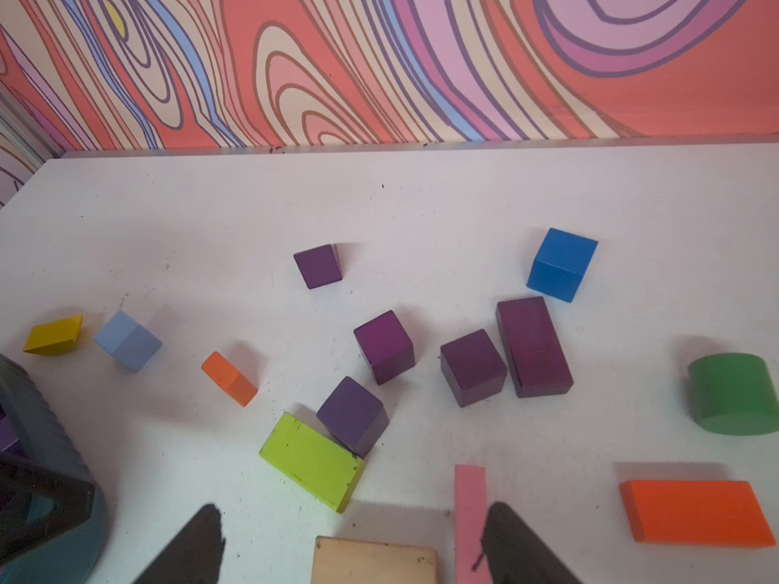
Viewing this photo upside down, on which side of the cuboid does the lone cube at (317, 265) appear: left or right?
right
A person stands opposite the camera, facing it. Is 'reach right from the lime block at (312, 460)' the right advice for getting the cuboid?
no
